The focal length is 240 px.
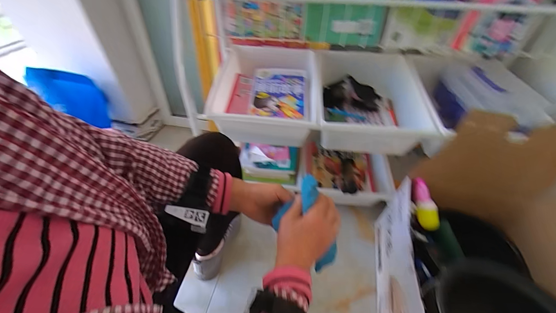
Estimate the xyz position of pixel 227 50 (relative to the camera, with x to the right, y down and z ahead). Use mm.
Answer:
(-167, -347, 770)

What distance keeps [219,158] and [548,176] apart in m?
0.747

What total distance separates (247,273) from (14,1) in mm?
1029

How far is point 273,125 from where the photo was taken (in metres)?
0.581

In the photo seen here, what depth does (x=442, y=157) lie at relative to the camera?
2.053 ft

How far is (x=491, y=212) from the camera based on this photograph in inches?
25.06

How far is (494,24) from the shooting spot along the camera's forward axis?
1.654 feet

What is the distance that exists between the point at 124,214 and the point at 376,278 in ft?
2.216

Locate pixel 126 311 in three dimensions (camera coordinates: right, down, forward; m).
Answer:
(-0.111, 0.114, 0.173)

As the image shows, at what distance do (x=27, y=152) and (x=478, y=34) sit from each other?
2.527 ft

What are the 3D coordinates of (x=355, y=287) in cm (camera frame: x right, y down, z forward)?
(22.3, 37.6, 67.7)

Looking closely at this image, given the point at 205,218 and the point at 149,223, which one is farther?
the point at 205,218

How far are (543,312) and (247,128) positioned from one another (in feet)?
2.233

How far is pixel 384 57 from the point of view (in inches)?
28.93

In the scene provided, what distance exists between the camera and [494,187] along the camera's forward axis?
0.609 metres

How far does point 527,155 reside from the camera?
0.536 m

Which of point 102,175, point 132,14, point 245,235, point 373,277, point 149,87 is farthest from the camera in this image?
point 149,87

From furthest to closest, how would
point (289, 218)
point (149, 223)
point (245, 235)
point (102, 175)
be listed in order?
point (245, 235), point (289, 218), point (149, 223), point (102, 175)

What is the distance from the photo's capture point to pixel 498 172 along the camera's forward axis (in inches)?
23.08

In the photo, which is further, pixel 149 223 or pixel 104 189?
pixel 149 223

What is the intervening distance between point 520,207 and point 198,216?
771 mm

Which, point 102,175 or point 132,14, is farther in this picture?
point 132,14

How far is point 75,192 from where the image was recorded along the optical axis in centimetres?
20.0
